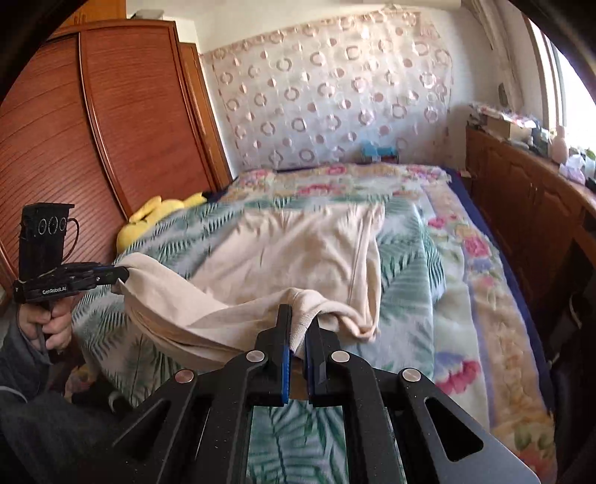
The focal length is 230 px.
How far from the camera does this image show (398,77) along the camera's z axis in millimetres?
1375

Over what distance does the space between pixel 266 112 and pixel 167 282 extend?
223.3 cm

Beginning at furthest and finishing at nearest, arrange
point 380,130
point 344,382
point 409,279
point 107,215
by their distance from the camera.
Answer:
point 380,130 > point 107,215 > point 409,279 > point 344,382

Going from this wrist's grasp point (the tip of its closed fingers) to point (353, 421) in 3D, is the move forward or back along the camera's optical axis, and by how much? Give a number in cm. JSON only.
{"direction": "back", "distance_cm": 7.8}

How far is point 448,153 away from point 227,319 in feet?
7.43

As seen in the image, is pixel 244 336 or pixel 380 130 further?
pixel 380 130

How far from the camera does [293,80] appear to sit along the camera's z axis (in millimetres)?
1665

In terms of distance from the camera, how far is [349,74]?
4.931 ft

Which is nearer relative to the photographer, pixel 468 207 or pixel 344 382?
pixel 344 382

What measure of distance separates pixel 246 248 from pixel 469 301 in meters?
0.54

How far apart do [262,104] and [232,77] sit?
46.7cm

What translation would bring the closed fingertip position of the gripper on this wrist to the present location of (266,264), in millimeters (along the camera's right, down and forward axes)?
(-43, -21, 191)

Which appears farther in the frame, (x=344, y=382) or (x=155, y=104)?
(x=155, y=104)

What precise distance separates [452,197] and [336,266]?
1036 mm

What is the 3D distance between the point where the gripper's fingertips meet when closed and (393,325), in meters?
0.12

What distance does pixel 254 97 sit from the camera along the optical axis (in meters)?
1.85

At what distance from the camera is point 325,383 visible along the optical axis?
0.239 ft

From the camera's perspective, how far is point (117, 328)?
0.29 metres

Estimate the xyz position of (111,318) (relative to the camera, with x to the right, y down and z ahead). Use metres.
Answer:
(-0.347, 0.122, 0.314)

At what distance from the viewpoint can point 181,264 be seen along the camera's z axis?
41.9 centimetres

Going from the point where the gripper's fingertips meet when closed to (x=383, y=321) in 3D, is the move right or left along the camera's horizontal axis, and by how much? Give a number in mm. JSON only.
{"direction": "right", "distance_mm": 85}

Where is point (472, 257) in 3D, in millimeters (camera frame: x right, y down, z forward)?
(558, 13, 573)

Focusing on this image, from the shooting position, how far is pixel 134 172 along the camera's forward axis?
90.7cm

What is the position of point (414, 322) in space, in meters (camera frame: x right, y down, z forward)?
(0.115, 0.067, 0.196)

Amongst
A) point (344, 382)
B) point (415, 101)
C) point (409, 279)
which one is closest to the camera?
point (344, 382)

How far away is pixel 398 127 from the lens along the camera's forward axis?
1673 millimetres

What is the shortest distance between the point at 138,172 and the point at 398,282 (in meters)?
1.24
